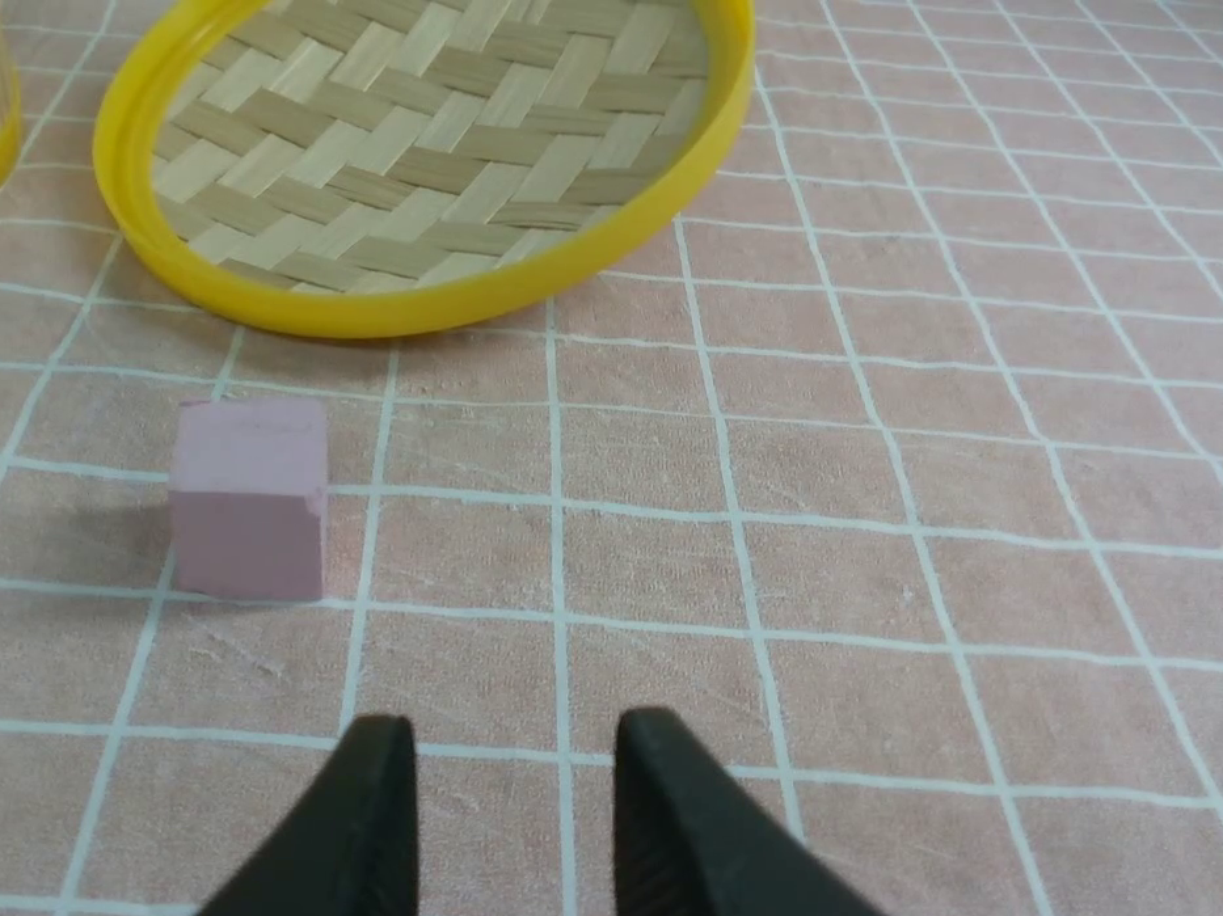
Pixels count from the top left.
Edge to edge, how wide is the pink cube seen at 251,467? Roughly 3.4 cm.
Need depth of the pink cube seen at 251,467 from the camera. That's 27.0 cm.
